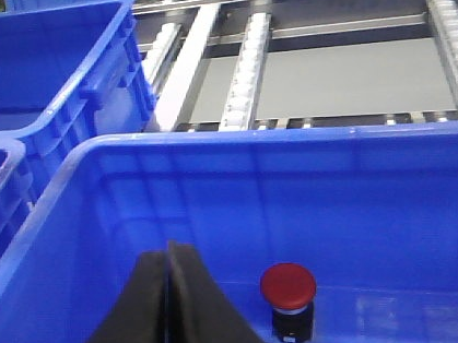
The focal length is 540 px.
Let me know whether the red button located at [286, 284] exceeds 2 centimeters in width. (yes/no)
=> yes
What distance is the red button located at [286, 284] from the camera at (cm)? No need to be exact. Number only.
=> 38
